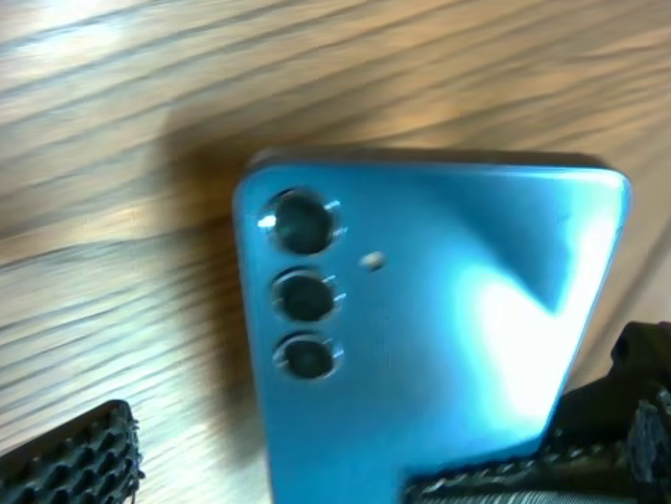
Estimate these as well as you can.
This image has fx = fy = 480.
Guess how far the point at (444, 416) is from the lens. 12 cm
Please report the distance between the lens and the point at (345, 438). 12 cm
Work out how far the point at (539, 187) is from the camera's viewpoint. 9 cm
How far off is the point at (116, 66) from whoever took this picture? 10 cm
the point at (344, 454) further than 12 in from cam no
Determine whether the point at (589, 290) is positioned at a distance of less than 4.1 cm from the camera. no
